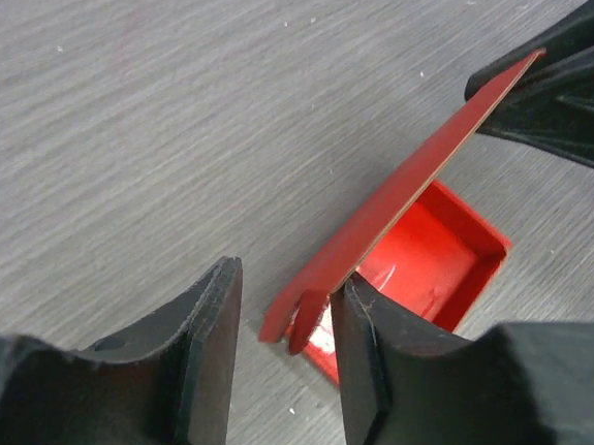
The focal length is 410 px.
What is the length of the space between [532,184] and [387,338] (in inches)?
10.61

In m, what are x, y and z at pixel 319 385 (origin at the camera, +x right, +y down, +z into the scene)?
(0.013, 0.090, 0.223)

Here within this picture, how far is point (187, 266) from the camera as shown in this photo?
229 mm

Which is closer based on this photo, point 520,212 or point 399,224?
point 399,224

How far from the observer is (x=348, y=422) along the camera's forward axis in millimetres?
104

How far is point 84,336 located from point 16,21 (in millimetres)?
207

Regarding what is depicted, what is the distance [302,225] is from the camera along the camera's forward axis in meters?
0.250

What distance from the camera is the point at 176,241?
0.233 m

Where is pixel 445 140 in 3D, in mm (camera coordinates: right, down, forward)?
(57, -31, 156)

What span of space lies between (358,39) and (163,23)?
5.55 inches

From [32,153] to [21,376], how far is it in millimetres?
245

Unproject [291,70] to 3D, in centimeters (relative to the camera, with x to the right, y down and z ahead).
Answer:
(-0.4, -10.6, 28.3)

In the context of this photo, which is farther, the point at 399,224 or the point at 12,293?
the point at 399,224

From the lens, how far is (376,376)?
7.0 cm

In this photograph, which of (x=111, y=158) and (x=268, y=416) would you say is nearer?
(x=268, y=416)

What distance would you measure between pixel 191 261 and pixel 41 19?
0.190 metres

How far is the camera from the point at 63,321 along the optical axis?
0.209m

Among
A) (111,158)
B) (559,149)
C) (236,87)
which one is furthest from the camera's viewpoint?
(236,87)

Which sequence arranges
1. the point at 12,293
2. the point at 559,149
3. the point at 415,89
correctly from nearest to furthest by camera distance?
the point at 559,149, the point at 12,293, the point at 415,89

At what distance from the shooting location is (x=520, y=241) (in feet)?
0.901

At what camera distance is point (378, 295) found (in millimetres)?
105

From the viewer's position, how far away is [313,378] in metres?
0.223

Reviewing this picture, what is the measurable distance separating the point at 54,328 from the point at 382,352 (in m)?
0.201
